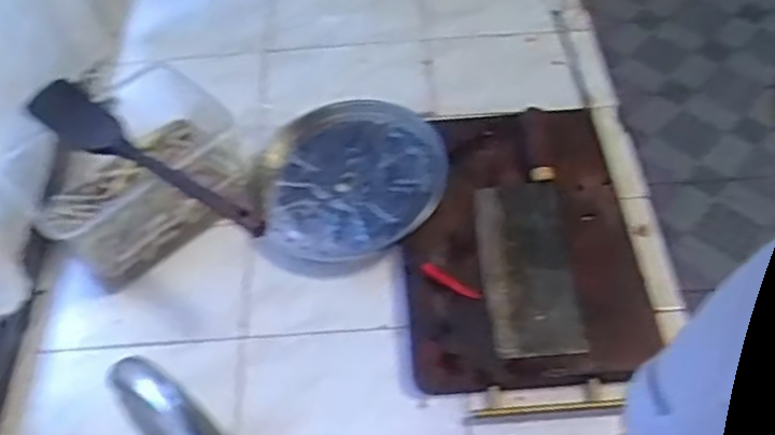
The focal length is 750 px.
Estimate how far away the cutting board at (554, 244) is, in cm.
81.3
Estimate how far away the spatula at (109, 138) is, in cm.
74.1
